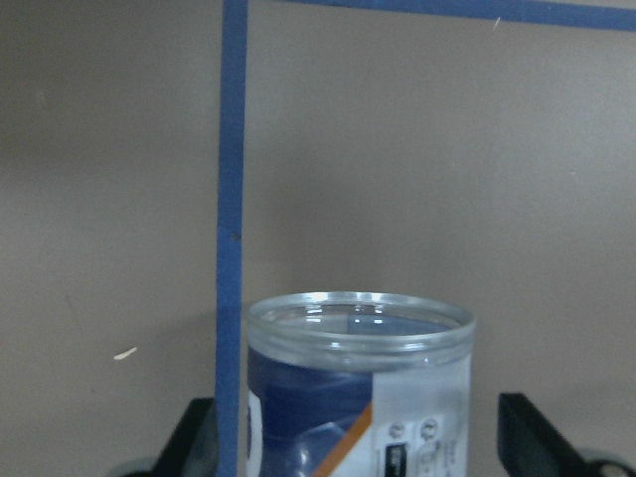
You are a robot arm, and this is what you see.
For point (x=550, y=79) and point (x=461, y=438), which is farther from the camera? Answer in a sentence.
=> As for point (x=550, y=79) and point (x=461, y=438), the farther away is point (x=550, y=79).
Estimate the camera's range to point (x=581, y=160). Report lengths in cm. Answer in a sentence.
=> From the lens, point (x=581, y=160) is about 20.8 cm away.
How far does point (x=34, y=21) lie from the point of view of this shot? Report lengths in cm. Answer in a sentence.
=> The depth of point (x=34, y=21) is 18.0 cm.
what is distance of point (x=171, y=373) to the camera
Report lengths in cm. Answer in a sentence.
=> Measured from the camera, point (x=171, y=373) is 19.2 cm away.
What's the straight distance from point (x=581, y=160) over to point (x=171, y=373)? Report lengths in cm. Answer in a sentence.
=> A string stretched from point (x=581, y=160) to point (x=171, y=373) would measure 20.2 cm.
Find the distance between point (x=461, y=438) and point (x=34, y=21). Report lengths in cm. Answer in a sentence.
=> Going straight from point (x=461, y=438) to point (x=34, y=21) covers 22.4 cm.
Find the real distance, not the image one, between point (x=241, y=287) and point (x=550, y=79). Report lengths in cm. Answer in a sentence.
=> The Euclidean distance from point (x=241, y=287) to point (x=550, y=79) measures 16.3 cm.
